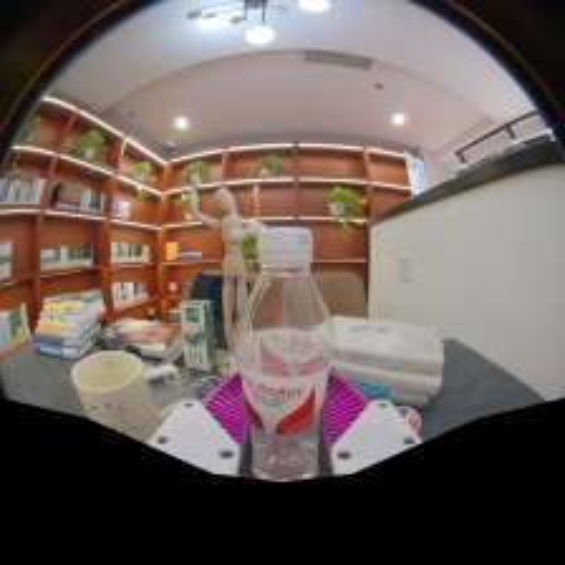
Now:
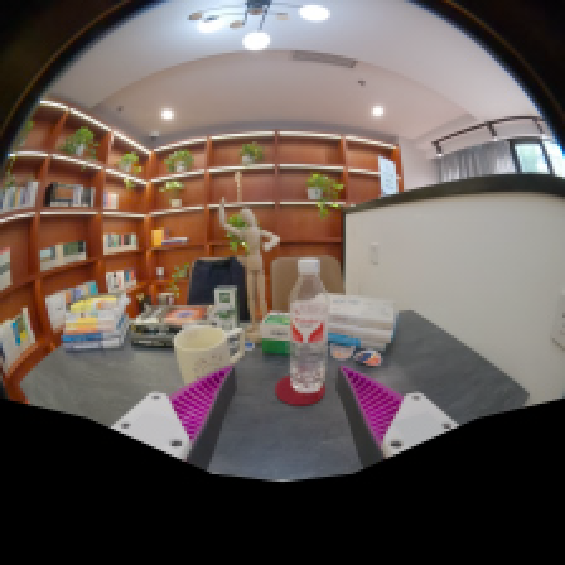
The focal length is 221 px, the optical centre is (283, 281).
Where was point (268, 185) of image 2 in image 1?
[288, 199]
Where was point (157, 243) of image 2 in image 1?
[170, 257]
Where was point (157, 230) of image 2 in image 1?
[171, 244]
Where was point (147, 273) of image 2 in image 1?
[159, 288]
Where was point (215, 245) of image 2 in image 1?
hidden
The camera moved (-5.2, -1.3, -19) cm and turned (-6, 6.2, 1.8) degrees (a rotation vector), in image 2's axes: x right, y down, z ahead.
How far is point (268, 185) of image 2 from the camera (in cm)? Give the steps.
Same point in image 1: (288, 199)
Lens distortion: too large to triangulate
Estimated depth ≈ 237.0 cm
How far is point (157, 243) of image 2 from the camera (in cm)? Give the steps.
Same point in image 1: (170, 257)
Lens distortion: too large to triangulate
Estimated depth ≈ 235.7 cm
